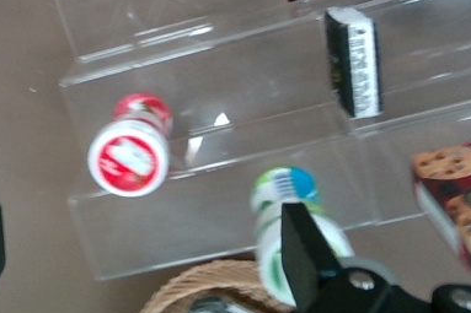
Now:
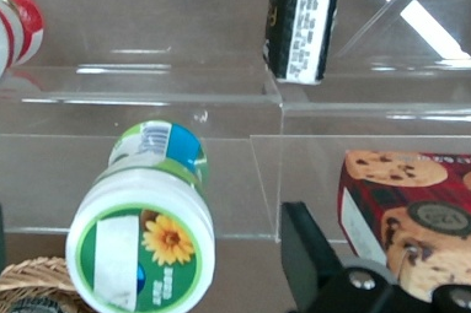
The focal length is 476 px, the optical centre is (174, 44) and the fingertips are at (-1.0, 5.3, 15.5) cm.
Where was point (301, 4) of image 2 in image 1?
[354, 66]
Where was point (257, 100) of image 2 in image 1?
[341, 137]
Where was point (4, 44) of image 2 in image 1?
[166, 147]
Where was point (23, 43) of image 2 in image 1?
[165, 132]
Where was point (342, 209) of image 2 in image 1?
[418, 198]
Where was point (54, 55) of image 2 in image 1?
[176, 126]
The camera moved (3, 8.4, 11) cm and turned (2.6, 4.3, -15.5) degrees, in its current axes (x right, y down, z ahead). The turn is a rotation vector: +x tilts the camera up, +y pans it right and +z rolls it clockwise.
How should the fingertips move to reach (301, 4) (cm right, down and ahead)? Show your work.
Same point in image 1: (354, 66)
Lens distortion: small
With the camera's turn undone = (354, 66) rotated by (-2.6, -4.3, 15.5) degrees = (301, 128)
Disparity in y = 128 - 4 = 124 px
Pixels from centre = 128 - 44 = 84 px
Depth = (focal length * move down - pixels from centre * move ahead) / disparity = (476 * 8.4 - 84 * 11) / 124 = (3998.4 - 924) / 124 = 3074.4 / 124 = 24.8 cm
Right of the camera = (x - centre x) * depth / focal length = (301 - 174) * 24.8 / 476 = 6.6 cm
Down from the camera = (y - centre y) * depth / focal length = (4 - 44) * 24.8 / 476 = -2.1 cm
Offset = (right, down, depth) - fingertips = (6.6, -2.1, 24.8) - (-1.0, 5.3, 15.5) = (7.6, -7.4, 9.3) cm
Between the fingers? no
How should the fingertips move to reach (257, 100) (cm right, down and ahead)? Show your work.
Same point in image 1: (341, 137)
Lens distortion: small
With the camera's turn undone = (341, 137) rotated by (-2.6, -4.3, 15.5) degrees = (271, 193)
Disparity in y = 193 - 100 = 93 px
Pixels from centre = 193 - 44 = 149 px
Depth = (focal length * move down - pixels from centre * move ahead) / disparity = (476 * 8.4 - 149 * 11) / 93 = (3998.4 - 1639) / 93 = 2359.4 / 93 = 25.4 cm
Right of the camera = (x - centre x) * depth / focal length = (257 - 174) * 25.4 / 476 = 4.4 cm
Down from the camera = (y - centre y) * depth / focal length = (100 - 44) * 25.4 / 476 = 3.0 cm
Offset = (right, down, depth) - fingertips = (4.4, 3.0, 25.4) - (-1.0, 5.3, 15.5) = (5.4, -2.3, 9.9) cm
Between the fingers? no
